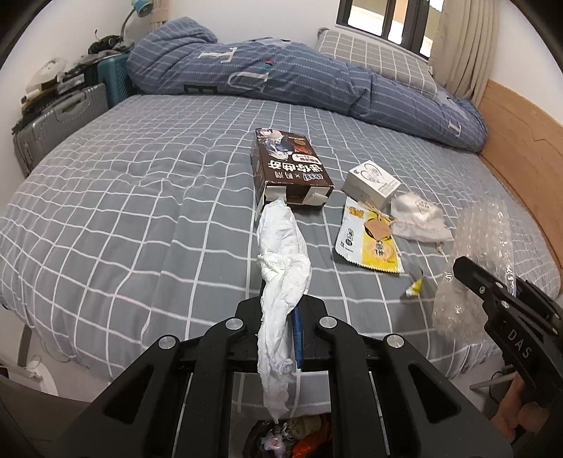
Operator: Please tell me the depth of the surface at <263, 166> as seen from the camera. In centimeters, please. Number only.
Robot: 26.5
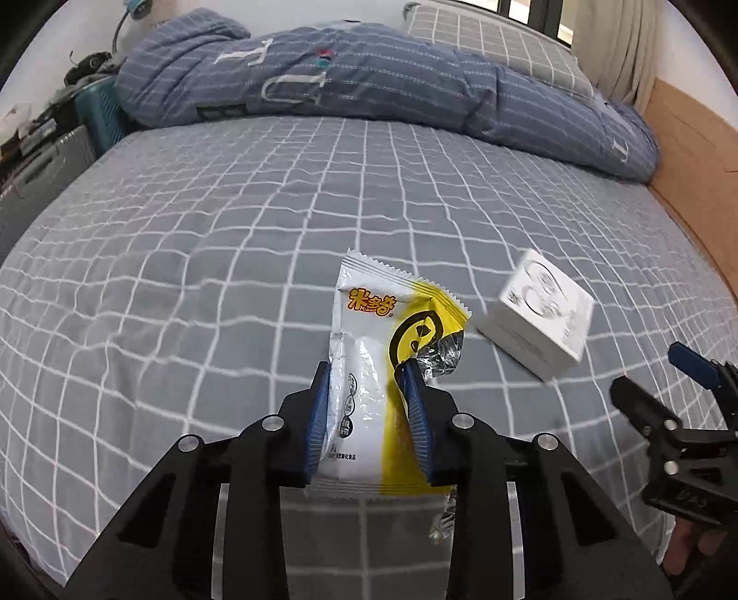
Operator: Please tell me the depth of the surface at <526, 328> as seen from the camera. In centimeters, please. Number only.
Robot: 15.8
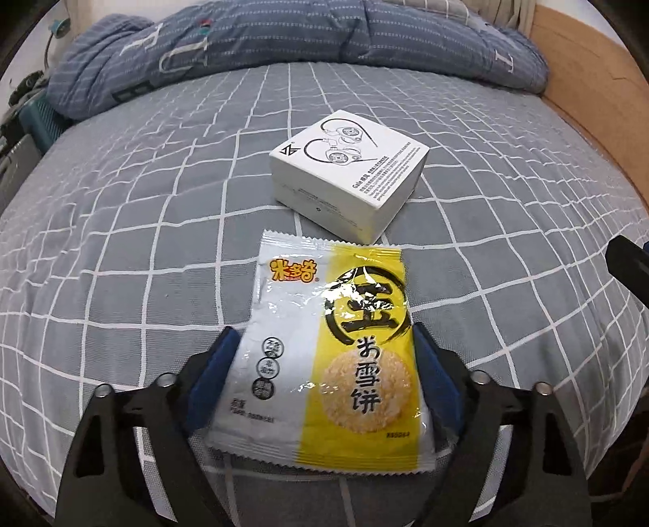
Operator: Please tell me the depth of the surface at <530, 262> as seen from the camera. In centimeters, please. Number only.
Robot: 13.3
